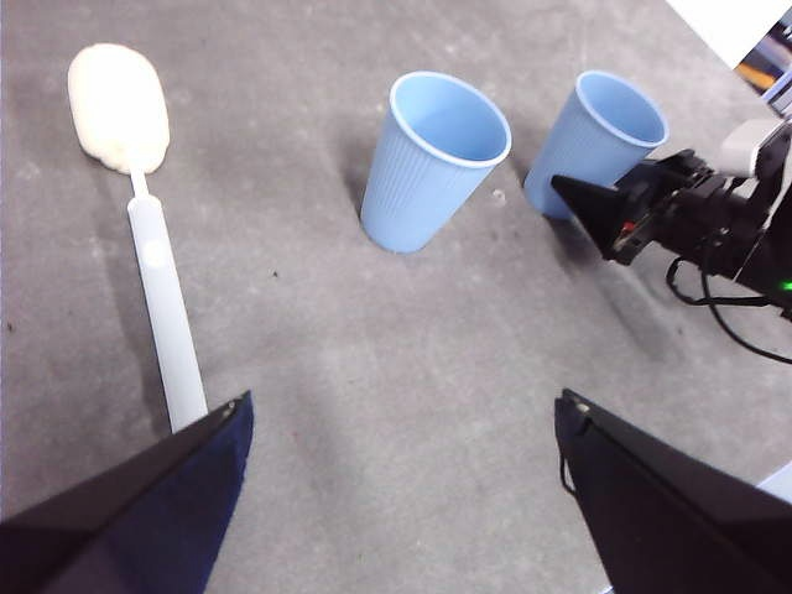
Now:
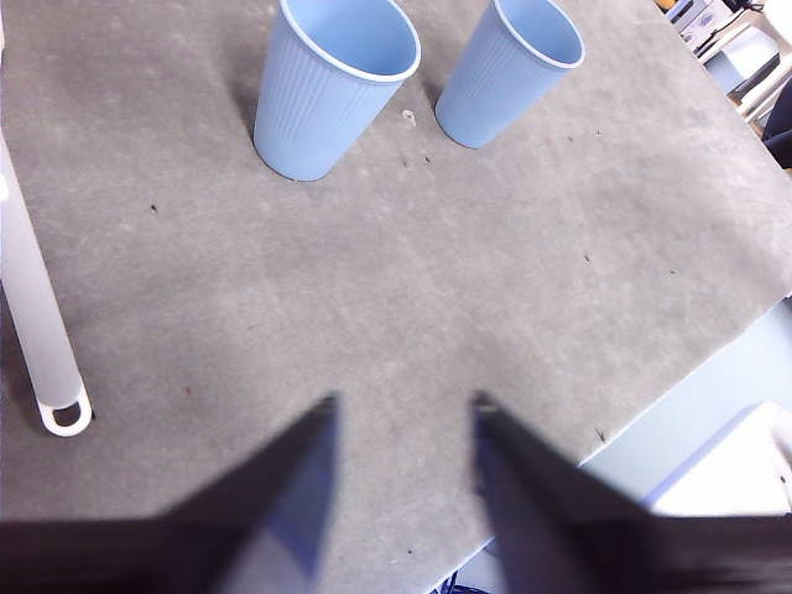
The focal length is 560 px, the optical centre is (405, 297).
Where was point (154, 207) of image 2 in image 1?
[276, 274]
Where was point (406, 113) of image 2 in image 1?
[496, 192]
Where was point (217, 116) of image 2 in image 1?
[330, 198]
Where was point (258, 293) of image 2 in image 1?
[358, 352]
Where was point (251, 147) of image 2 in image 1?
[358, 224]
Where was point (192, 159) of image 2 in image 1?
[308, 233]
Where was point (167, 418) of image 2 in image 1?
[277, 459]
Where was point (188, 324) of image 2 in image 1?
[298, 376]
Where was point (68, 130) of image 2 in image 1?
[212, 210]
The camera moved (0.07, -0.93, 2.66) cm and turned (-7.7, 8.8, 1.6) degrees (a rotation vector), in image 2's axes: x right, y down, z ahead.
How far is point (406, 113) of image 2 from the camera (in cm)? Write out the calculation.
Match in image 1: (496, 192)
Lens distortion: small
Corrected for the turn = (496, 192) rotated by (7.7, -8.8, -1.6) degrees = (407, 112)
Shift in x = 407 - 406 = 1 px, too small to triangulate
Depth ≈ 46.2 cm
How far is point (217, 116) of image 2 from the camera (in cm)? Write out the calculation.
Match in image 1: (330, 198)
Lens distortion: small
Corrected for the turn = (330, 198) rotated by (7.7, -8.8, -1.6) degrees = (231, 117)
Shift in x = 231 - 217 = 14 px
Pixels from centre = 231 - 405 = -174 px
Depth = (focal length × move right - pixels from centre × move ahead) / shift = (560 × 0.07 - (-174) × 2.66) / 14 = (39.2 - (-462.84)) / 14 = 502.04 / 14 = 35.9 cm
